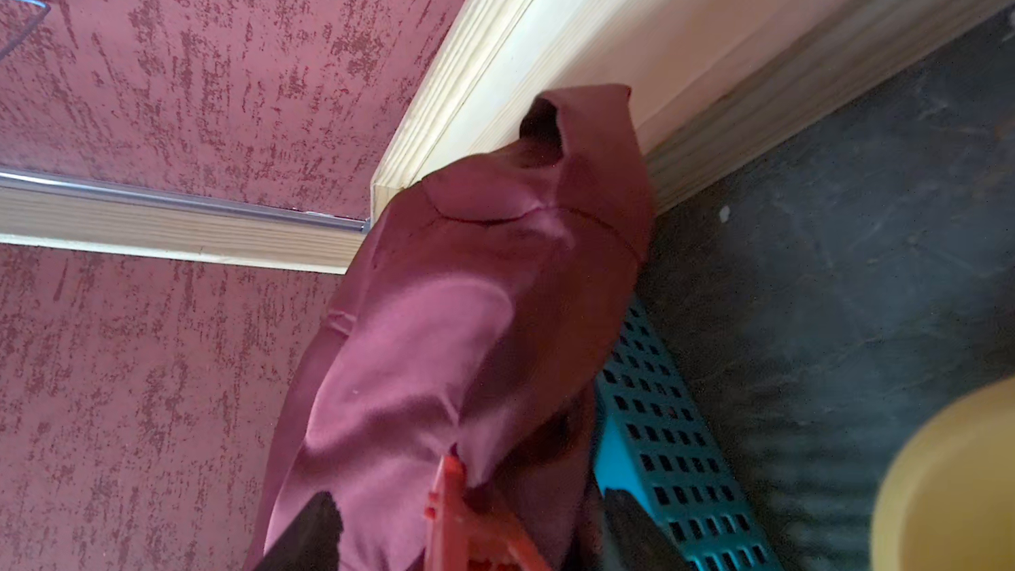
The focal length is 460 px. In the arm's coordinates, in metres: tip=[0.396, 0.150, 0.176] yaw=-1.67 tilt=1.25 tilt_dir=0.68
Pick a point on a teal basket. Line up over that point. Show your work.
Teal basket: at (660, 458)
Where the gripper would land: (880, 473)
Error right in the image: about -0.043 m
Error up in the image: about 0.003 m
Image right, in the arm's axes = (cos(yaw), sin(yaw)) = (cos(-1.67), sin(-1.67)) = (-0.099, -0.995)
Image up, in the arm's axes = (-sin(yaw), cos(yaw)) = (0.995, -0.099)
Move = error right * image right + error up * image up = -0.043 * (-0.099, -0.995) + 0.003 * (0.995, -0.099) = (0.007, 0.042) m
Target = tip + move = (0.396, 0.150) + (0.007, 0.042) = (0.403, 0.192) m
Length of the move = sqrt(0.007^2 + 0.042^2) = 0.043 m
Lined up to begin with (within 0.02 m)? 0.043 >= 0.02, so no
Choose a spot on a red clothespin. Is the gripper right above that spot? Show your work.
Red clothespin: at (483, 560)
Where the gripper would land: (880, 473)
Error right in the image: about 0.015 m (measured in the arm's xy plane; from this camera angle, the point appears left of the landing spot)
Error up in the image: about -0.002 m
Image right, in the arm's axes = (cos(yaw), sin(yaw)) = (cos(-1.67), sin(-1.67)) = (-0.099, -0.995)
Image up, in the arm's axes = (-sin(yaw), cos(yaw)) = (0.995, -0.099)
Move = error right * image right + error up * image up = 0.015 * (-0.099, -0.995) + (-0.002) * (0.995, -0.099) = (-0.003, -0.015) m
Target = tip + move = (0.396, 0.150) + (-0.003, -0.015) = (0.393, 0.135) m
Length of the move = sqrt((-0.003)^2 + (-0.015)^2) = 0.015 m
Lined up (within 0.02 m)? 0.015 < 0.02, so yes
